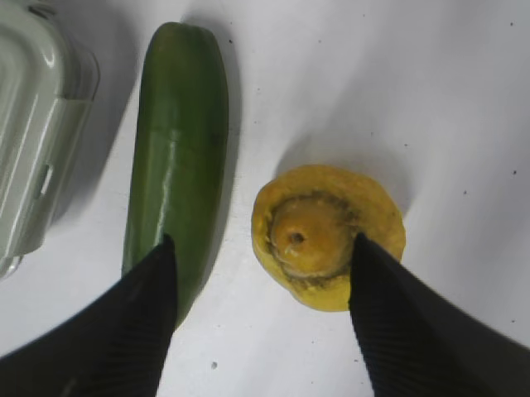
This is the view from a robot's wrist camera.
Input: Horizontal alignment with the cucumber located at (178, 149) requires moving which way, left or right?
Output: Left.
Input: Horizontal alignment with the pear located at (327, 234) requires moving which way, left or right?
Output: Right.
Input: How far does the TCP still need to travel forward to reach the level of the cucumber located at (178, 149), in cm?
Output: Around 8 cm.
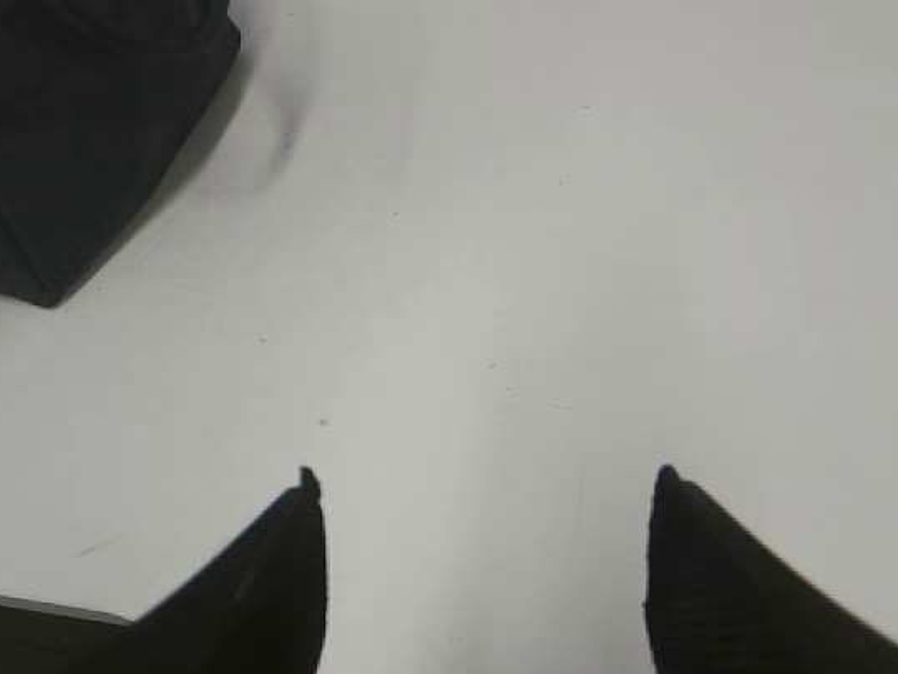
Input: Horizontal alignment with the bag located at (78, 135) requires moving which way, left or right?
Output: Left.
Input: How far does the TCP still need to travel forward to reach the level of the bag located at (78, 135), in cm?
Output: Around 31 cm.
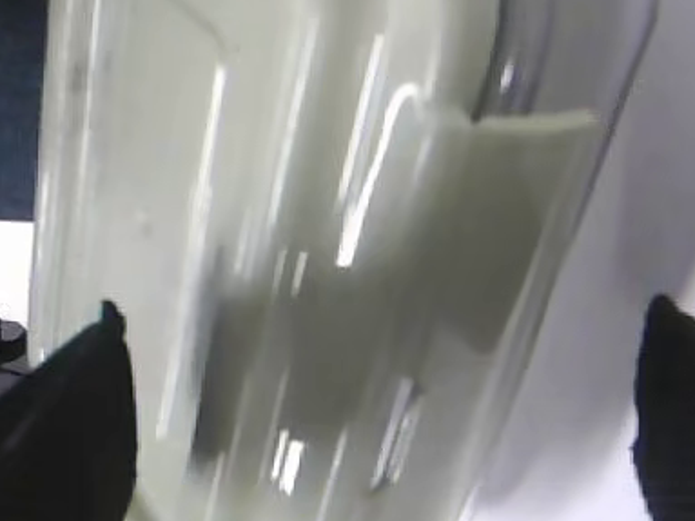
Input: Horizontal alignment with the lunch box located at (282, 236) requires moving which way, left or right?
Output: Left.
